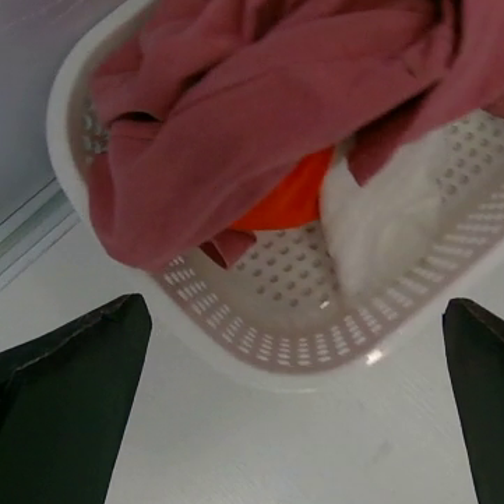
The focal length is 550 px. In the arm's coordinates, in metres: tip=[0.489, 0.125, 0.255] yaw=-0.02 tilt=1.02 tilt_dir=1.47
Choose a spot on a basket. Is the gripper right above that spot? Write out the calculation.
Basket: pixel (270, 316)
Where the gripper would land: (265, 315)
Gap right in the picture ≈ 0.003 m
Gap up in the picture ≈ 0.000 m
Picture right, in the arm's axes = (cos(yaw), sin(yaw)) = (cos(-0.02), sin(-0.02)) = (1.000, -0.020)
Picture up, in the arm's axes = (-sin(yaw), cos(yaw)) = (0.020, 1.000)
Move = gap right * picture right + gap up * picture up = 0.003 * (1.000, -0.020) + 0.000 * (0.020, 1.000) = (0.003, 0.000) m
Target = tip + move = (0.489, 0.125) + (0.003, 0.000) = (0.492, 0.125) m
Length of the move = sqrt(0.003^2 + 0.000^2) = 0.003 m
Lined up (within 0.02 m)? 0.003 < 0.02, so yes
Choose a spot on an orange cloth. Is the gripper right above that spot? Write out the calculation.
Orange cloth: pixel (288, 207)
Where the gripper would land: (265, 315)
Gap right in the picture ≈ 0.009 m
Gap up in the picture ≈ 0.059 m
Picture right, in the arm's axes = (cos(yaw), sin(yaw)) = (cos(-0.02), sin(-0.02)) = (1.000, -0.020)
Picture up, in the arm's axes = (-sin(yaw), cos(yaw)) = (0.020, 1.000)
Move = gap right * picture right + gap up * picture up = 0.009 * (1.000, -0.020) + 0.059 * (0.020, 1.000) = (0.010, 0.059) m
Target = tip + move = (0.489, 0.125) + (0.010, 0.059) = (0.499, 0.184) m
Length of the move = sqrt(0.010^2 + 0.059^2) = 0.060 m
Lined up (within 0.02 m)? 0.060 >= 0.02, so no
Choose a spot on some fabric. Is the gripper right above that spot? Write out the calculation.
Fabric: pixel (374, 25)
Where the gripper would land: (265, 315)
Gap right in the picture ≈ 0.036 m
Gap up in the picture ≈ 0.114 m
Picture right, in the arm's axes = (cos(yaw), sin(yaw)) = (cos(-0.02), sin(-0.02)) = (1.000, -0.020)
Picture up, in the arm's axes = (-sin(yaw), cos(yaw)) = (0.020, 1.000)
Move = gap right * picture right + gap up * picture up = 0.036 * (1.000, -0.020) + 0.114 * (0.020, 1.000) = (0.038, 0.113) m
Target = tip + move = (0.489, 0.125) + (0.038, 0.113) = (0.527, 0.238) m
Length of the move = sqrt(0.038^2 + 0.113^2) = 0.119 m
Lined up (within 0.02 m)? 0.119 >= 0.02, so no
